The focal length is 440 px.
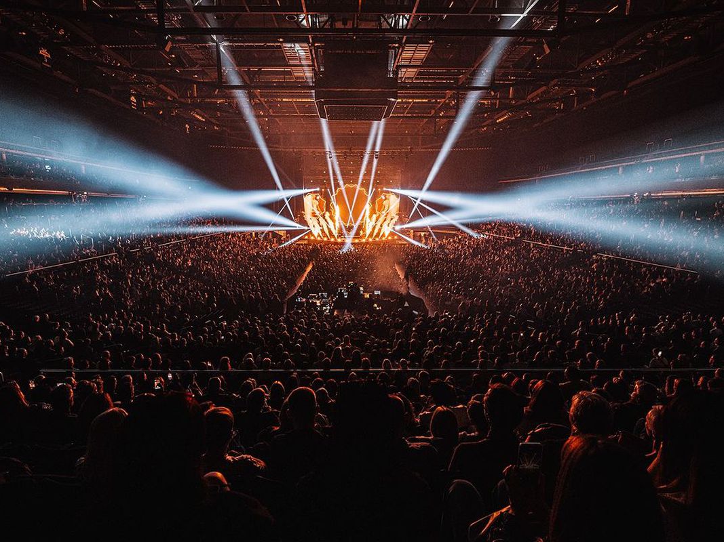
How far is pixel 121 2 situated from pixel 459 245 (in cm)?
1907

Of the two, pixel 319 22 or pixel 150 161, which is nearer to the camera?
pixel 319 22

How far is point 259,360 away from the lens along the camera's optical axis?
24.8ft

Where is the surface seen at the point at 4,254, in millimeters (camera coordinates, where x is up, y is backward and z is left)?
(489, -12848, 10571)

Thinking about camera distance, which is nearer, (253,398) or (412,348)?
(253,398)

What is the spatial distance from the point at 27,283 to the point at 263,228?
64.0 ft

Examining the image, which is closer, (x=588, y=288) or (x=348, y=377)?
(x=348, y=377)

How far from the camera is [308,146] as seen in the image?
95.4ft

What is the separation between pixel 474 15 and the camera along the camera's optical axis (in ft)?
28.7

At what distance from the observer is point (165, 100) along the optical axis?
47.4 ft

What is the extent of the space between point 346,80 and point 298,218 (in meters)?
27.4

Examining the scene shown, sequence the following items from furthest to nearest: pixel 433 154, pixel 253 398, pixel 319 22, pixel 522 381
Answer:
1. pixel 433 154
2. pixel 319 22
3. pixel 522 381
4. pixel 253 398

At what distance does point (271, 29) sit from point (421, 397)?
5.40m

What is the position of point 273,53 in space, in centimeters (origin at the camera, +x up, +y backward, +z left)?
(693, -1406, 284)

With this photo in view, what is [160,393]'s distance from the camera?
4.96ft

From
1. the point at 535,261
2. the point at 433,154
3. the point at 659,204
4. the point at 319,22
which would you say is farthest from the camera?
the point at 433,154

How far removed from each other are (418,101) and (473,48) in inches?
270

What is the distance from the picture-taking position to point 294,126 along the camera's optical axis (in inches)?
1083

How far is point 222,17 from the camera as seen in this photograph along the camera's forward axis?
402 inches

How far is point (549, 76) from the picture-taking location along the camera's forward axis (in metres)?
11.1

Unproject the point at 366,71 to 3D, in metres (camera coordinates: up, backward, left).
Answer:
(3.47, -7.70, -0.08)

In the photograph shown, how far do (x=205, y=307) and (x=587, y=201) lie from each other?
16.1 m

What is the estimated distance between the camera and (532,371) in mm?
6169
